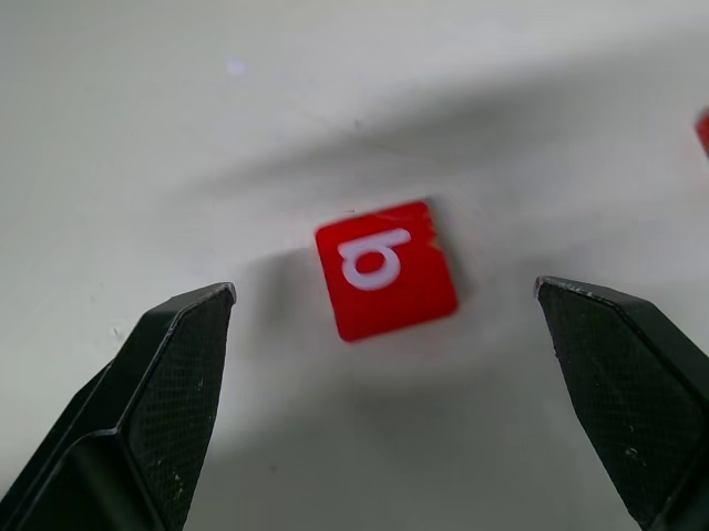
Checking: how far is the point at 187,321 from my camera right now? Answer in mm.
76 millimetres
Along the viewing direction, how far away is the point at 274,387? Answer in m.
0.115 metres
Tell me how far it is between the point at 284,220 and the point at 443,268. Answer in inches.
1.9 inches
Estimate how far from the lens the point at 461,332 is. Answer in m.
0.118 metres
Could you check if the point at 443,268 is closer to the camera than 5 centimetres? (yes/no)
No
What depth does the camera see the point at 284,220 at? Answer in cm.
13.0 centimetres
